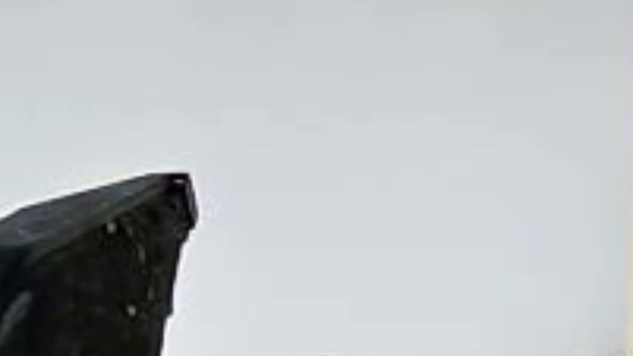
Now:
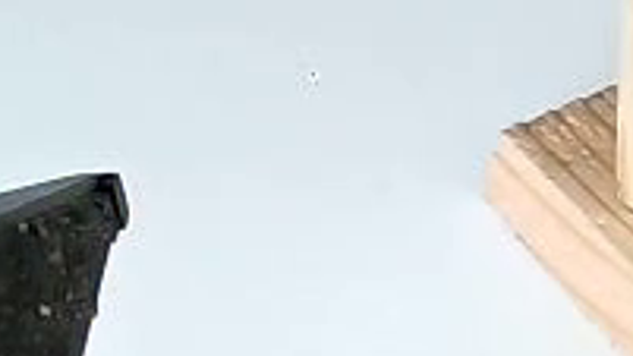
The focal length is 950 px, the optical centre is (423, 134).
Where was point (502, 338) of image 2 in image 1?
out of view
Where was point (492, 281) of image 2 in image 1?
out of view
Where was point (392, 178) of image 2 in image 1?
out of view
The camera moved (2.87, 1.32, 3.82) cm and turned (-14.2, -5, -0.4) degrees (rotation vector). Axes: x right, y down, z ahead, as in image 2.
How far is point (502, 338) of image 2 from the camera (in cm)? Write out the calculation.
Same point in image 1: out of view, so can't triangulate
Estimated depth ≈ 22.9 cm
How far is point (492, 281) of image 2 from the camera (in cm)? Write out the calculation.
Same point in image 1: out of view, so can't triangulate
Estimated depth ≈ 24.1 cm
